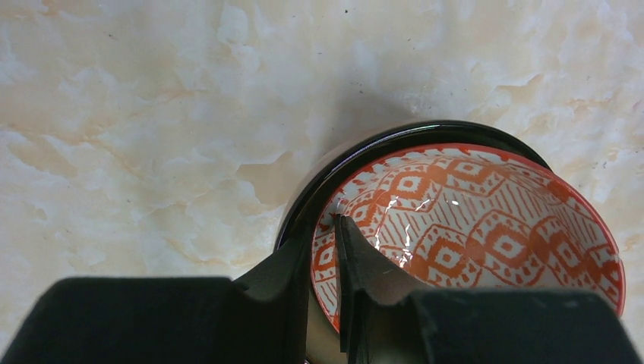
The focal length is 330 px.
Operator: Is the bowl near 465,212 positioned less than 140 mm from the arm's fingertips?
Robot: yes
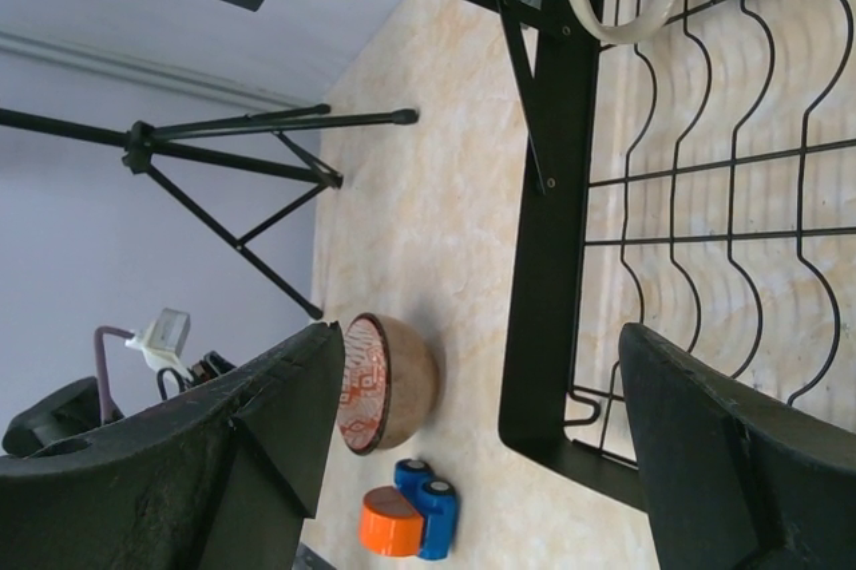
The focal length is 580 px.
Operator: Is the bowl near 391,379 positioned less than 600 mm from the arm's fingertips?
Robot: yes
